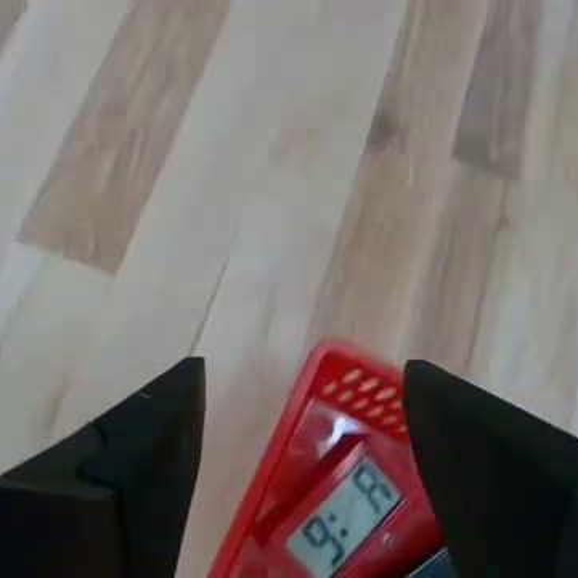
Q: sideways move needed to align with the small digital display near (344,522)? Round it. Say it as you would aloud.
A: Right by two centimetres
